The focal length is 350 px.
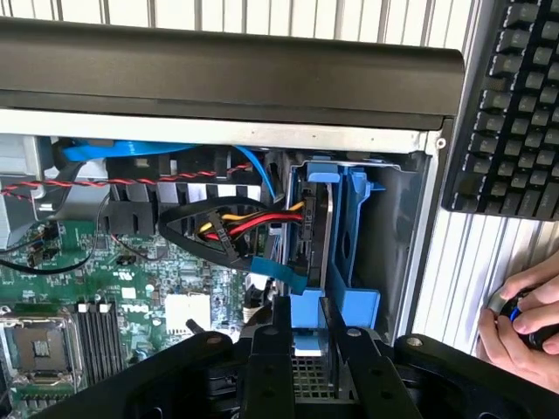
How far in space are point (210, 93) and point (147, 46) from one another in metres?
0.033

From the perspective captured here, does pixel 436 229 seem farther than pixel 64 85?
Yes

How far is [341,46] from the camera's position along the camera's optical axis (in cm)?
15.1

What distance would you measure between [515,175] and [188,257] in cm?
31.5

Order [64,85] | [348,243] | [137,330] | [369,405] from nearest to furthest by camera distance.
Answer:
[369,405] < [64,85] < [348,243] < [137,330]

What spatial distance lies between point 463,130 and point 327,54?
0.229 metres

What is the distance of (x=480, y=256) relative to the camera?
374 mm

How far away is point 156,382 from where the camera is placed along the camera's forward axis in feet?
0.263

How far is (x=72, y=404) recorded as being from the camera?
0.071 meters

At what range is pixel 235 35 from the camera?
15.1 centimetres

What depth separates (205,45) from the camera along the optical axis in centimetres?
14.7

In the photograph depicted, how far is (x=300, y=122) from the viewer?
158mm

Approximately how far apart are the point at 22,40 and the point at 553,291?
0.444 meters

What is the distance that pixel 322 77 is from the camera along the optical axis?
0.150 meters

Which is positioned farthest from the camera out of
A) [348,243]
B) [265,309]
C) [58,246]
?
[58,246]

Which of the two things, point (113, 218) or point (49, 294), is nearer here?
point (113, 218)

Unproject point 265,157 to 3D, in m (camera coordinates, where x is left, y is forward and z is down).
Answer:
(0.009, 0.227, -0.037)

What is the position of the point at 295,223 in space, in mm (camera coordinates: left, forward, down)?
(-9, 183, 5)

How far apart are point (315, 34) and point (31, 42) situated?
0.739ft

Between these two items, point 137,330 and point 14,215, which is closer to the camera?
point 14,215

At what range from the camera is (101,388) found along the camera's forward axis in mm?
77

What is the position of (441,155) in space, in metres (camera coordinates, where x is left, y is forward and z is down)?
(-0.079, 0.166, -0.028)
